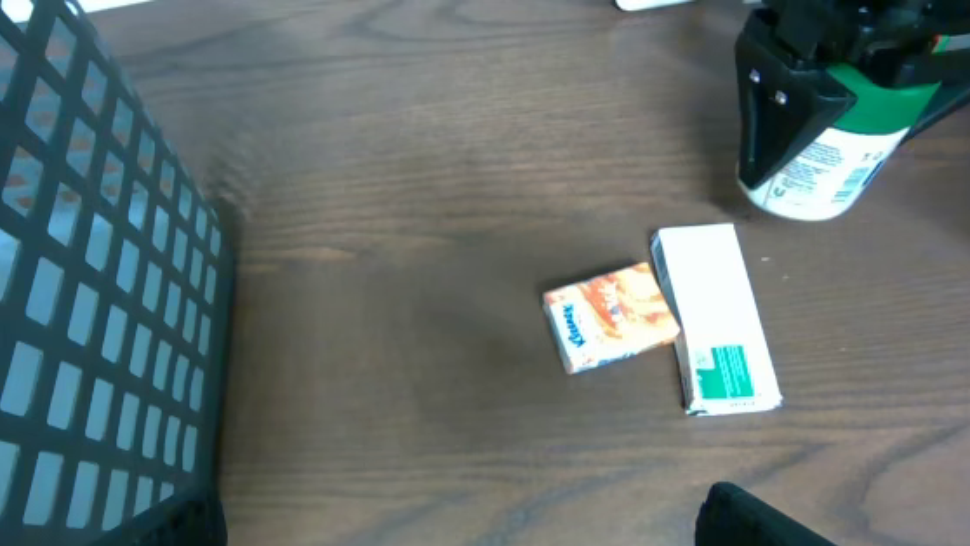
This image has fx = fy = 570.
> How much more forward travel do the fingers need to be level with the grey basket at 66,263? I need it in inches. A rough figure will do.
Roughly 6 inches.
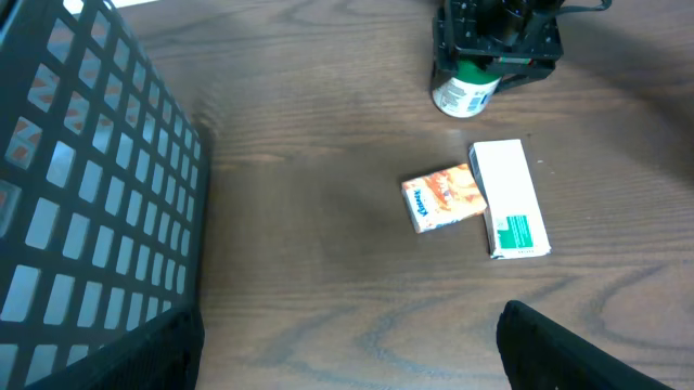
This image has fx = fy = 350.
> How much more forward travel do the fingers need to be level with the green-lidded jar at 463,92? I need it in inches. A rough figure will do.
Roughly 13 inches.
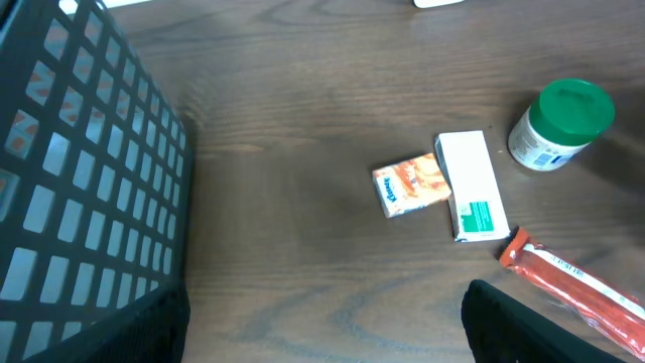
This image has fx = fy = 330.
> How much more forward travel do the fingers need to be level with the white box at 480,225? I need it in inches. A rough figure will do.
Roughly 8 inches.
